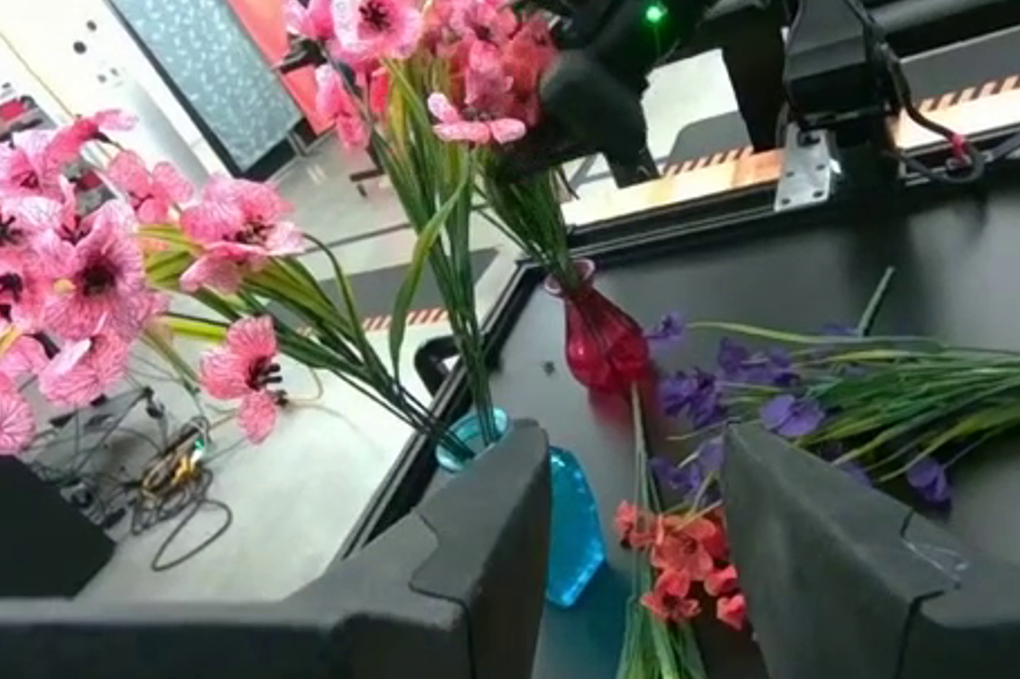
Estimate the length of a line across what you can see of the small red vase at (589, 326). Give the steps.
Real size ≈ 9.4 cm
Edge pixels: (565, 289), (628, 384)
Size in the image = √((628 − 565)² + (384 − 289)²) = 114 px
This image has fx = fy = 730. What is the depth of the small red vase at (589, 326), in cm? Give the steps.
Distance from the camera = focal length × real size / size in the image = 730 × 9.4 / 114 = 60.2 cm
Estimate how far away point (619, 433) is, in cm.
55.7
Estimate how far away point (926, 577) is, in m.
0.061
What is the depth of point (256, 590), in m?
1.970
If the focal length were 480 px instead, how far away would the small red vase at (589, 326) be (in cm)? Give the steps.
Distance from the camera = focal length × real size / size in the image = 480 × 9.4 / 114 = 39.6 cm
